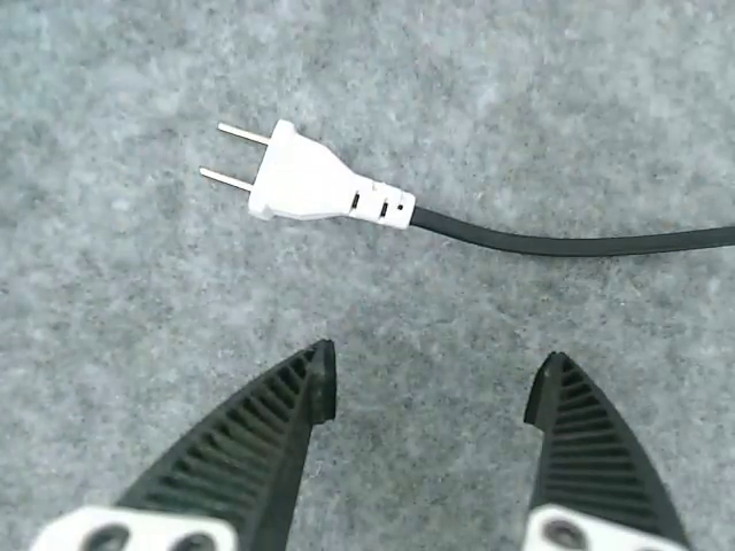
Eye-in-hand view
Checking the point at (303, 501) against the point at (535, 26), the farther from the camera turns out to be the point at (535, 26).
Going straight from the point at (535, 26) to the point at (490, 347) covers 3.6 inches.
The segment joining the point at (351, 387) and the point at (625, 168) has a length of 3.8 inches.
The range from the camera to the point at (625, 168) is 5.7 inches.
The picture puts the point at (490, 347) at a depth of 5.3 inches.
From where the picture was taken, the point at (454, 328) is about 5.3 inches away.
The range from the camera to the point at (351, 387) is 5.1 inches.
